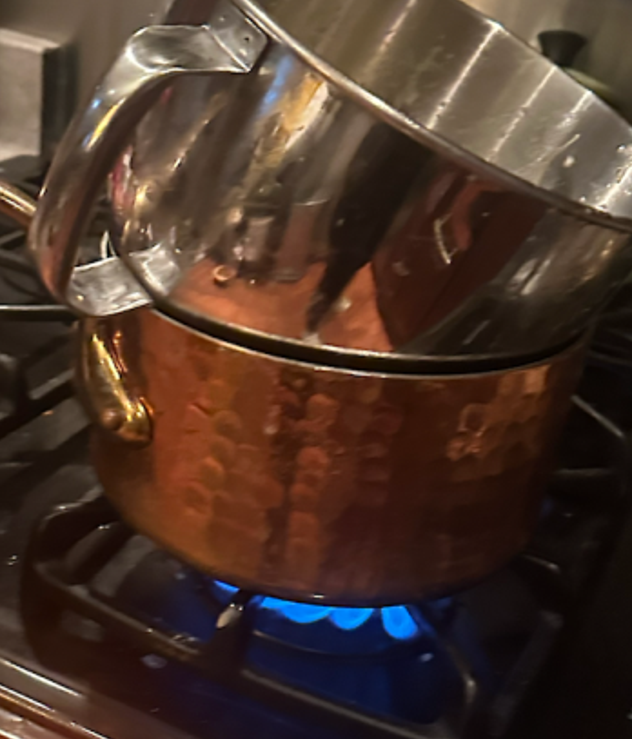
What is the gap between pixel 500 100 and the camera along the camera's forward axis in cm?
69

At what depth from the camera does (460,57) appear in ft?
2.29

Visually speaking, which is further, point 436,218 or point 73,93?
point 73,93

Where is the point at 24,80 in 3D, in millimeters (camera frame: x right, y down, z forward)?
(-263, -260, 1062)

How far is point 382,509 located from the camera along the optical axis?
1.51ft

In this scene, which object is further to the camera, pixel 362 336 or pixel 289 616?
pixel 289 616

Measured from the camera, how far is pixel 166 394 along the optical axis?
0.47 m

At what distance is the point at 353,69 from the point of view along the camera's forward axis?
69 cm

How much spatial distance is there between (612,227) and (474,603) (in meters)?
0.23

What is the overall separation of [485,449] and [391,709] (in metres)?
0.12

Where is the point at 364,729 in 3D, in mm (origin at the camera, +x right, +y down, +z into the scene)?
(19, 142, 474)

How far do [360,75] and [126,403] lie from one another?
0.98 ft

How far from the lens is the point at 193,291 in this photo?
45 cm

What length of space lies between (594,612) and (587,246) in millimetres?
225

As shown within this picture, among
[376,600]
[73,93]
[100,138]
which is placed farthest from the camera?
[73,93]

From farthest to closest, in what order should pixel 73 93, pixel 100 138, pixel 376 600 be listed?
pixel 73 93 → pixel 376 600 → pixel 100 138

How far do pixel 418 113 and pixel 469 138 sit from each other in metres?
0.03

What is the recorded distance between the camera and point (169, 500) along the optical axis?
1.58 ft

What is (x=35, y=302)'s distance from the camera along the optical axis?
0.80 m

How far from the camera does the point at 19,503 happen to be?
23.5 inches

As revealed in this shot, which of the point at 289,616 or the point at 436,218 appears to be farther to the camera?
the point at 289,616

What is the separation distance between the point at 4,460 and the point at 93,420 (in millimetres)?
149

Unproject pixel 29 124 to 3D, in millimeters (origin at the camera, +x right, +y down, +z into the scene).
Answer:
(-263, -225, 1082)
